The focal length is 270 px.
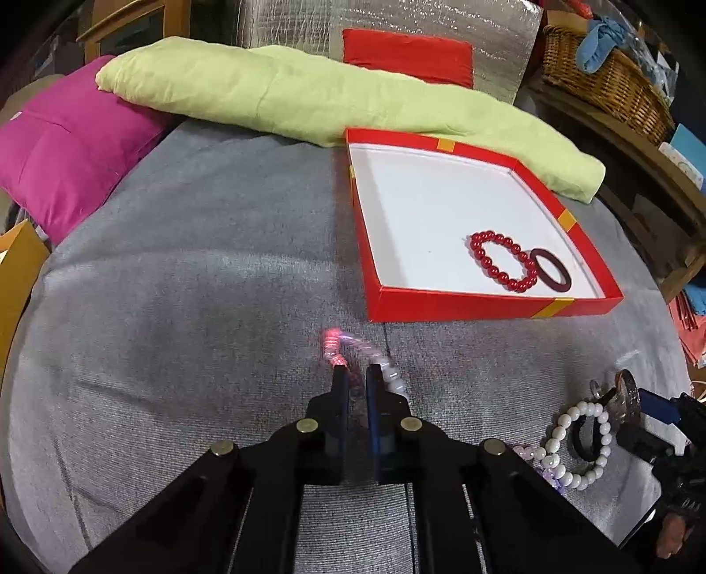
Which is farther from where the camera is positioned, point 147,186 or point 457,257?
point 147,186

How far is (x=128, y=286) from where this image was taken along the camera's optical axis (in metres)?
0.15

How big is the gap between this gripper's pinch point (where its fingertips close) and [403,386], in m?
0.03

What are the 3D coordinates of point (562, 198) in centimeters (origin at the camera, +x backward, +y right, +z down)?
(-35.5, 38.1, -19.0)

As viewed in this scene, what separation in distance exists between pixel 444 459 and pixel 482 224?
0.732ft

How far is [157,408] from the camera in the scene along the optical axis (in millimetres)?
108

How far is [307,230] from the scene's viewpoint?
201 mm

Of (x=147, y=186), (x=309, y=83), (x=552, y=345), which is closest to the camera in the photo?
(x=552, y=345)

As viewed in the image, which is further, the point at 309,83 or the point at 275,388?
the point at 309,83

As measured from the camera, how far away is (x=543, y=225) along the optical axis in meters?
0.25

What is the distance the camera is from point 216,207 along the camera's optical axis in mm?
207

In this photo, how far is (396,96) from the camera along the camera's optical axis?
11.12 inches

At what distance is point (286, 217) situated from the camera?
20.8 centimetres

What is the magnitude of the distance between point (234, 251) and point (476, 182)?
281 mm

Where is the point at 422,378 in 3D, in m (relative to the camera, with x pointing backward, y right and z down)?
(-0.140, 0.038, 0.041)

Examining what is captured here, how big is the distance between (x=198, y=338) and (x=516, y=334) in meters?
0.20

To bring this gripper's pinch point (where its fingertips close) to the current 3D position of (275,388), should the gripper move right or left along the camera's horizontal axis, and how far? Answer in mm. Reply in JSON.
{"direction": "left", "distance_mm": 39}

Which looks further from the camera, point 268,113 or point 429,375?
point 268,113

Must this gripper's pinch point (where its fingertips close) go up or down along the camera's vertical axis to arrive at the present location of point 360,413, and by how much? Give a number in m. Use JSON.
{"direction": "down", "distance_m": 0.020}

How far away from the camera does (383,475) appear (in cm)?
6.8

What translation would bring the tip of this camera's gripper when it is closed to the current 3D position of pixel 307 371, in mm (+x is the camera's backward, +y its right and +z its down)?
(-5, -23, 1)

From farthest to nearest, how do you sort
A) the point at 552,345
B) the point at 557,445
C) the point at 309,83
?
1. the point at 309,83
2. the point at 552,345
3. the point at 557,445

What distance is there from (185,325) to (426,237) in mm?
181

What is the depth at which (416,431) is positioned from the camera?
77 mm

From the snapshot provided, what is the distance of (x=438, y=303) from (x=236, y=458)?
12.2 cm

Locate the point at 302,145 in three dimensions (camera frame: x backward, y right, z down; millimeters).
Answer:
(-296, -63, -199)

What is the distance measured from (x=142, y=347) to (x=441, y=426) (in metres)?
0.18
